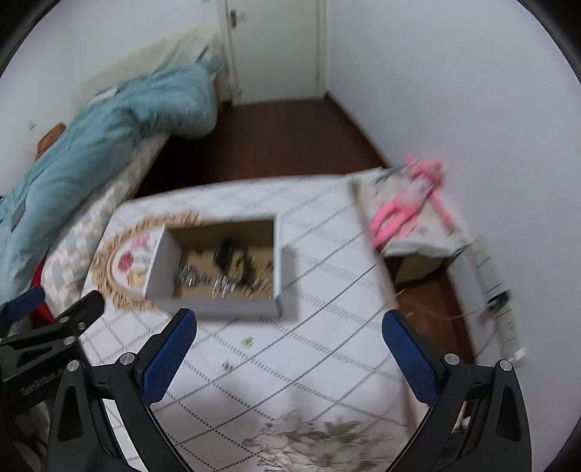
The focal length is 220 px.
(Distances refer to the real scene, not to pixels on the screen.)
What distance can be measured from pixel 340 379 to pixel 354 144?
1425 millimetres

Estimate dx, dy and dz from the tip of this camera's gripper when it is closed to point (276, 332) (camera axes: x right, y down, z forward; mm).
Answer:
(-18, 75, 149)

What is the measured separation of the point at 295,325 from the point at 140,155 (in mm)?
746

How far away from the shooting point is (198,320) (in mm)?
287

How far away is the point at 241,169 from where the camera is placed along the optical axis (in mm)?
1196

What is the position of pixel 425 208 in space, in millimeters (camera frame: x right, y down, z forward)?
(491, -137, 691)

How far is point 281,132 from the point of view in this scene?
1.431 m

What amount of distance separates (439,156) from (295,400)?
2.801 ft

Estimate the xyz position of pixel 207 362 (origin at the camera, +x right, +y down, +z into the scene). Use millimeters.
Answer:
(-108, 153, 254)

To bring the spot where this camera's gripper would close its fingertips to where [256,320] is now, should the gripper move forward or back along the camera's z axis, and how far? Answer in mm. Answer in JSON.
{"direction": "forward", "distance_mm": 159}

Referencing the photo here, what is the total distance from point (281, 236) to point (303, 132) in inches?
51.84

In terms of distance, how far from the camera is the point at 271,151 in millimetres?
1288

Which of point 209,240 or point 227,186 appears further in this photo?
point 227,186

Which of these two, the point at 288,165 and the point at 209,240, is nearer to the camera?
the point at 209,240

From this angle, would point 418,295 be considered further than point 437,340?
Yes

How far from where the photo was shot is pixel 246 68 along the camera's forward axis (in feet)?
5.044

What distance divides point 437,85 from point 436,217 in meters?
0.494

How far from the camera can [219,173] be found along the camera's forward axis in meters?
1.193

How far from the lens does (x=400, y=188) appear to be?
754 millimetres

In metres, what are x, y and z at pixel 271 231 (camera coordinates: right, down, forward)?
(-0.025, -0.022, 0.321)

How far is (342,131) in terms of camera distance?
56.28 inches

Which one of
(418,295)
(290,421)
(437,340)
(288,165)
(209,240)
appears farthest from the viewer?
(288,165)

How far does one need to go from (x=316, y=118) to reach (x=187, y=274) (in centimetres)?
168.4

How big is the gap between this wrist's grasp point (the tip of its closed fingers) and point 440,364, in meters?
0.088

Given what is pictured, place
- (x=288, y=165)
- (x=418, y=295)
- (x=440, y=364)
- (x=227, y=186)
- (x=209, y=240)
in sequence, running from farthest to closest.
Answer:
(x=288, y=165) → (x=418, y=295) → (x=227, y=186) → (x=209, y=240) → (x=440, y=364)

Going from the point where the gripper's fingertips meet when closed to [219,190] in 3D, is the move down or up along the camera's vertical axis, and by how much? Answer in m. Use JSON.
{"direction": "up", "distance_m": 0.153}

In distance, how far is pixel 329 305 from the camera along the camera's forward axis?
29.6cm
